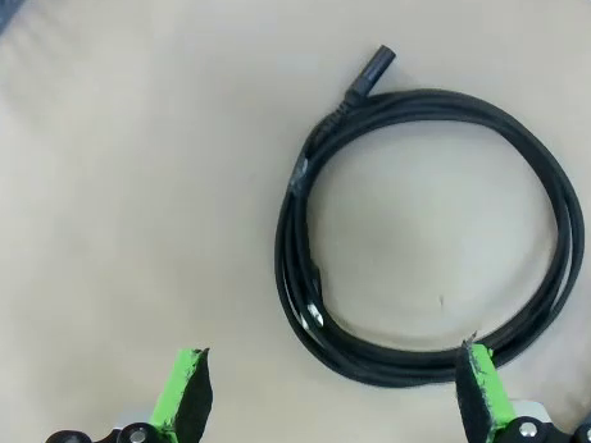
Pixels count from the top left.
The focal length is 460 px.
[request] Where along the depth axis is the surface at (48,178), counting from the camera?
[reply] The camera is 11.3 inches from the surface at (48,178).
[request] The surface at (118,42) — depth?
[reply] About 10.8 inches.
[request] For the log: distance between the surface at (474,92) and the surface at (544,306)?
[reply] roughly 5.0 inches
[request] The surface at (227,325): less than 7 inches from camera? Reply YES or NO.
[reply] NO.
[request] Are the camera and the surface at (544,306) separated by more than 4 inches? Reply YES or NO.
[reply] YES.
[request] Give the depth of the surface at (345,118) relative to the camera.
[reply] Looks like 9.6 inches.
